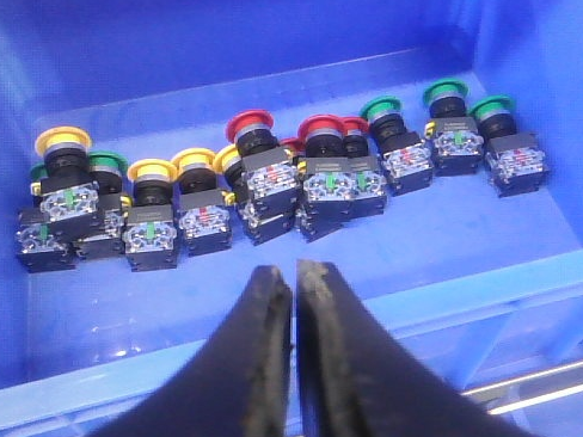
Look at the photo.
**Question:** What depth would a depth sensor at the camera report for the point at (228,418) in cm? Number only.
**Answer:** 7

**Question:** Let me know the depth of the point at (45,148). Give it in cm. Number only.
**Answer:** 42

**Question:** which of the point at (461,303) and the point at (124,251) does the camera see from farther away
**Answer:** point at (124,251)

